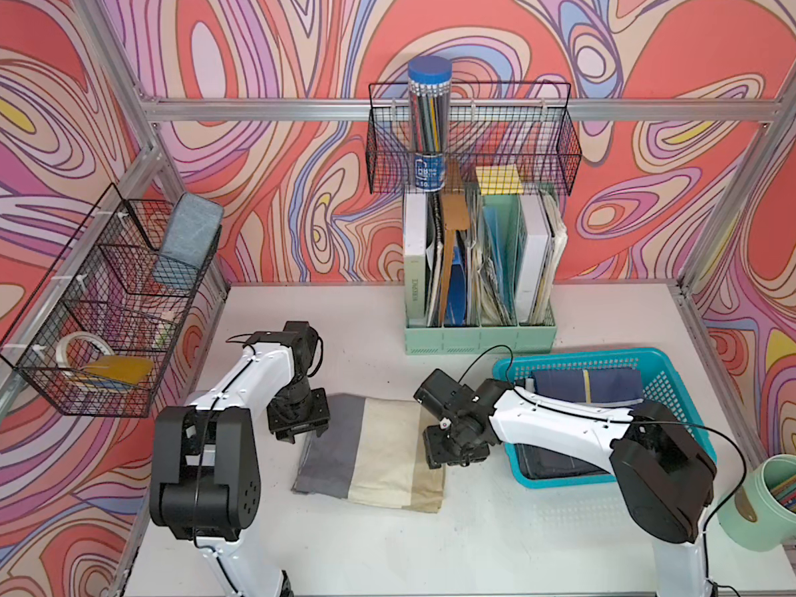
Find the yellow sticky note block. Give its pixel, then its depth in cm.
(492, 179), 93.1 cm
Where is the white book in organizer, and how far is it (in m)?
(538, 231), 0.953 m
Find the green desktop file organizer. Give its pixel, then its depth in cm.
(480, 273), 94.8 cm
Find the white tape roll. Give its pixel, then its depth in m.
(61, 362), 0.664 m
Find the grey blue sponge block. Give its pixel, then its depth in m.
(195, 221), 0.822 m
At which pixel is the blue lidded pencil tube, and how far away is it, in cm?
(430, 77), 73.3 cm
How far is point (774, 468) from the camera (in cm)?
78.2
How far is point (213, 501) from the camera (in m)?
0.487
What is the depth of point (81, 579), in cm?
77.5
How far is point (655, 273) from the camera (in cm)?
125.8
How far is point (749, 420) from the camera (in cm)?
103.5
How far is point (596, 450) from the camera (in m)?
0.529
